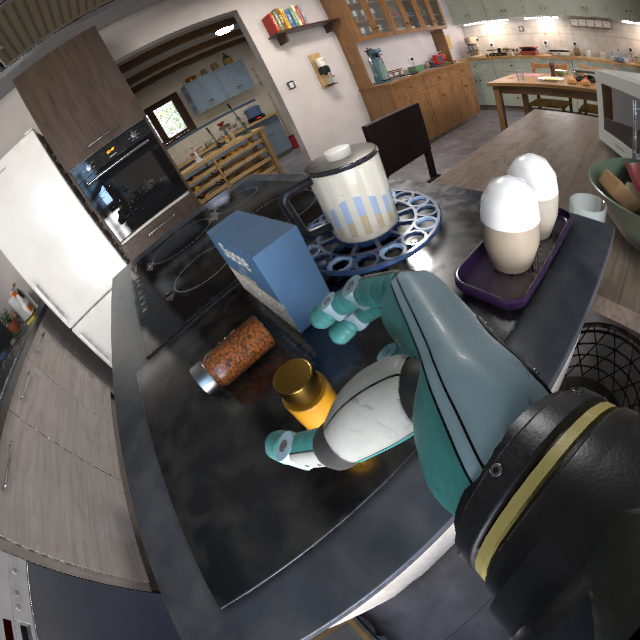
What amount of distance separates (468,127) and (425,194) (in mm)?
4017

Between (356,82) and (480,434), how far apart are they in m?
3.751

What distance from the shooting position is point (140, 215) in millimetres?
1704

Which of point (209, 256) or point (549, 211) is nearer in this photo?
point (549, 211)

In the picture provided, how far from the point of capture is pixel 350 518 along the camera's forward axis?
20.0 centimetres

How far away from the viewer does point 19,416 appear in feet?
2.797

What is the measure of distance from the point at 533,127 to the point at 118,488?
8.055 ft

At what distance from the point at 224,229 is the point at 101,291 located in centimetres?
182.5

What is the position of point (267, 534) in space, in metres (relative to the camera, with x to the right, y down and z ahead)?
(-0.042, 0.170, 0.206)

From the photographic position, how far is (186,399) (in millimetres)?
353

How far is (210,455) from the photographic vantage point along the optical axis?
11.09 inches

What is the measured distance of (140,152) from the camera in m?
1.534

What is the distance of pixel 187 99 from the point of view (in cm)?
426.5

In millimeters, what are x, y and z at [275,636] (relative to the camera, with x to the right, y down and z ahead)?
(-33, 232, 145)

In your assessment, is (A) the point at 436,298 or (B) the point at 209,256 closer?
(A) the point at 436,298

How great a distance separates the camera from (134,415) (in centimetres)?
37.9

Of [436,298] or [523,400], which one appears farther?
[436,298]

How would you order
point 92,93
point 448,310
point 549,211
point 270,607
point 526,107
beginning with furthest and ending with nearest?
point 526,107 > point 92,93 > point 549,211 > point 270,607 > point 448,310

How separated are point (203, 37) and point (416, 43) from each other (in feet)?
9.516

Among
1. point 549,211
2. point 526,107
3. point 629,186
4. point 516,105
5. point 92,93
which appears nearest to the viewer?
point 549,211

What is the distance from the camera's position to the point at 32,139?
3.400ft

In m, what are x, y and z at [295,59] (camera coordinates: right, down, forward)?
(-0.236, -2.509, 2.286)

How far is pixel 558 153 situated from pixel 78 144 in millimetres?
2294
